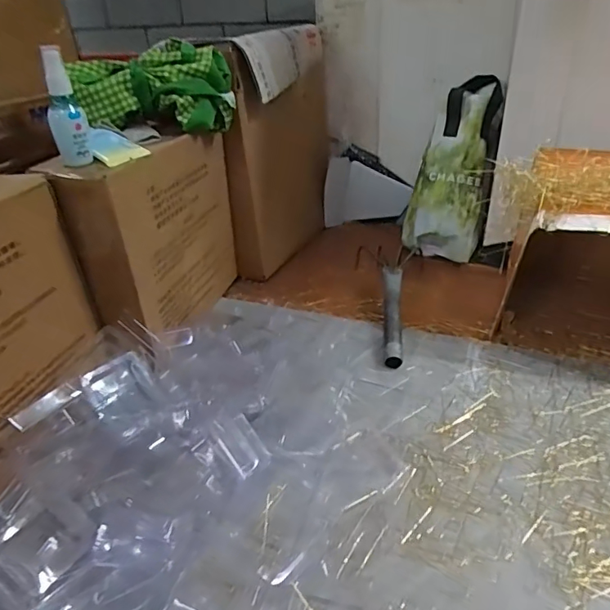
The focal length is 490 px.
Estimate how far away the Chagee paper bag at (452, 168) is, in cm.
86.6
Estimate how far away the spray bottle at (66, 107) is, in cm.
51.8
